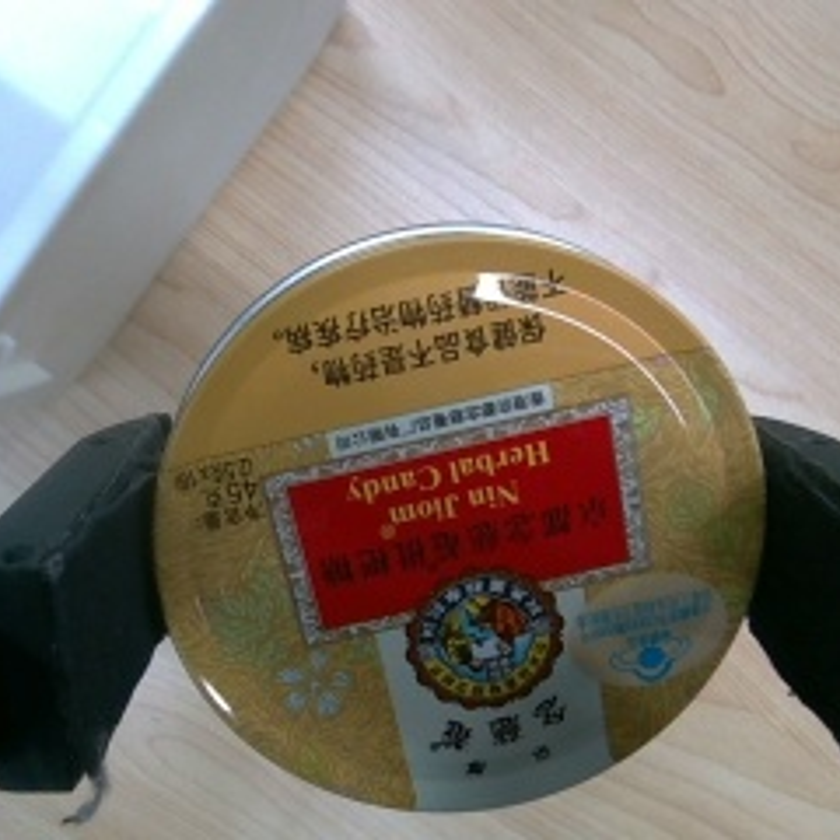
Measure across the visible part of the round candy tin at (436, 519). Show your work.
True size: about 6.6 cm
Opposite edges: (159, 519), (761, 519)
Size in the image = 761 - 159 = 602 px
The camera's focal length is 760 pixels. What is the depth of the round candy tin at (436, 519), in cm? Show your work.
Distance = focal length * true size / size in the image = 760 * 6.6 / 602 = 8.3 cm
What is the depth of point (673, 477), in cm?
8.2
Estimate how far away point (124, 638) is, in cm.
7.8
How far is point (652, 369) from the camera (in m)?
0.080
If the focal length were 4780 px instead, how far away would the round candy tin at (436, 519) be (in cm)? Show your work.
Distance = focal length * true size / size in the image = 4780 * 6.6 / 602 = 52.4 cm
